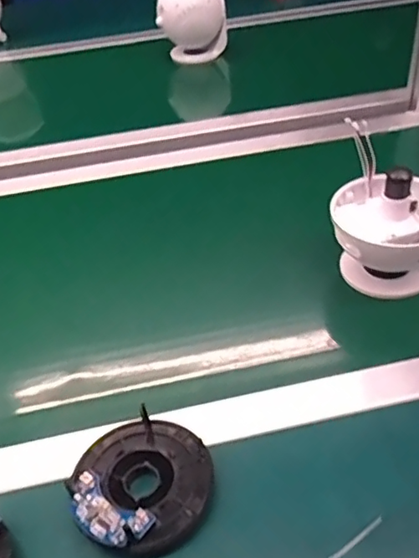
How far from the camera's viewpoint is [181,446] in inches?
16.29

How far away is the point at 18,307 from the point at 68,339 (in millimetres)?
85

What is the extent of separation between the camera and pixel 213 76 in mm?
1108

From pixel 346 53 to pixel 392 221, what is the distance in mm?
771

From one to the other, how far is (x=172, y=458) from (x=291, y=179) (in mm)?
496

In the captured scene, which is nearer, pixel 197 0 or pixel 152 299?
pixel 152 299

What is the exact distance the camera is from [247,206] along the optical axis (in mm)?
810

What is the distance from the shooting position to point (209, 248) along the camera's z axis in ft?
2.723

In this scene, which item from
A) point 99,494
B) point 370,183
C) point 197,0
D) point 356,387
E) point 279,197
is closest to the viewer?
point 99,494

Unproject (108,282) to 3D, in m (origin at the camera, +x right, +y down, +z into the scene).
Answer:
(-0.149, 0.006, 0.833)

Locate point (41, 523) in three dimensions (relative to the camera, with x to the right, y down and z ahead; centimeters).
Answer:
(-12.1, 17.6, 39.5)

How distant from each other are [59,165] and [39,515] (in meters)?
0.528

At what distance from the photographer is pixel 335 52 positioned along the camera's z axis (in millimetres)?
1179

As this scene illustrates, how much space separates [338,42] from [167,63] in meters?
0.357

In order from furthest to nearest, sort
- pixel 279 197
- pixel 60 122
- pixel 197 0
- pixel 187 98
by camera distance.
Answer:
pixel 60 122 > pixel 187 98 > pixel 197 0 > pixel 279 197

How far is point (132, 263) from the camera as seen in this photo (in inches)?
32.62

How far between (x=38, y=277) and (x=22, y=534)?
481mm

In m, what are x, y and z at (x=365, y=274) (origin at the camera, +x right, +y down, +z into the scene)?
(0.158, -0.004, 0.557)

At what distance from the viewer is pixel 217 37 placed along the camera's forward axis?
104.7cm

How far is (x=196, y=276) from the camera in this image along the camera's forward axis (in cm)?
84.6

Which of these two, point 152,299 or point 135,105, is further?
point 135,105

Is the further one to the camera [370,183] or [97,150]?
[97,150]

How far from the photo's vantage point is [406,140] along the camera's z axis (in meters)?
0.849
